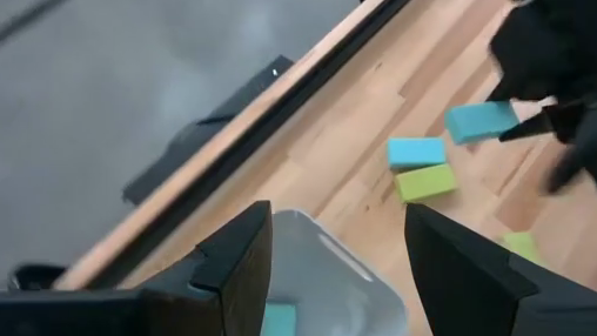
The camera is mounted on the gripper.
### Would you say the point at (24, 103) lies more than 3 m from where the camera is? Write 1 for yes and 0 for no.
0

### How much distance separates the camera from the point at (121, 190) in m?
The point at (121, 190) sits about 1.29 m away.

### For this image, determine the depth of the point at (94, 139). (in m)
The depth is 1.35 m.

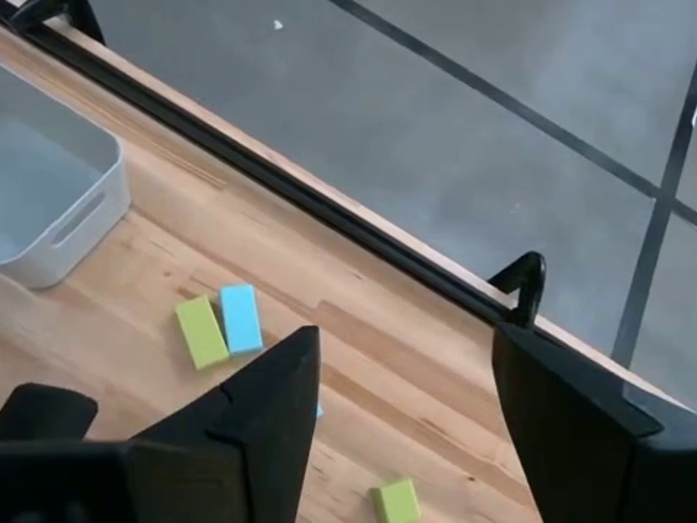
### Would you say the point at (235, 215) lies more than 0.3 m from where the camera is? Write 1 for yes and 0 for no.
1

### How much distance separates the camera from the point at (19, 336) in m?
The point at (19, 336) sits about 0.40 m away.

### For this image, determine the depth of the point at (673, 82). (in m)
The depth is 2.11 m.

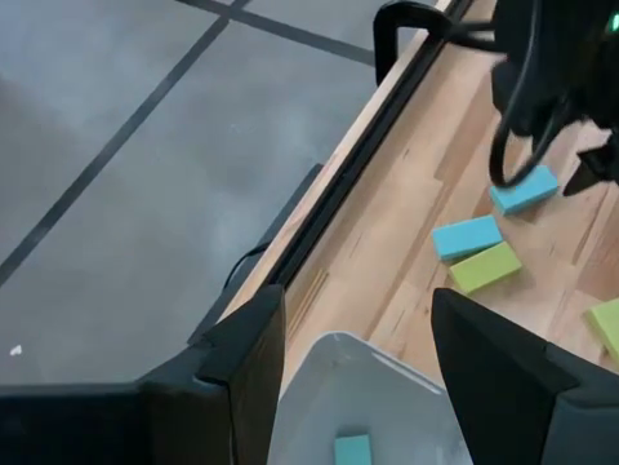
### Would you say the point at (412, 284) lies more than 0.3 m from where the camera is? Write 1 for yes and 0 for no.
1

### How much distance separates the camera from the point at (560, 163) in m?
The point at (560, 163) sits about 0.42 m away.

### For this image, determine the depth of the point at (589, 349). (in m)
The depth is 0.35 m.

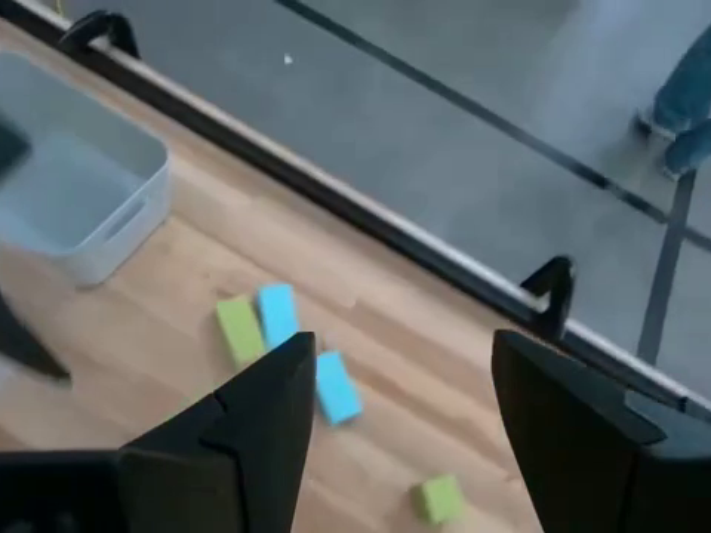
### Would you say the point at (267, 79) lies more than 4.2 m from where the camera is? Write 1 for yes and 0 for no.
0

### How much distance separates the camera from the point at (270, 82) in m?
The point at (270, 82) sits about 1.76 m away.

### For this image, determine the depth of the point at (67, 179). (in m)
The depth is 0.47 m.

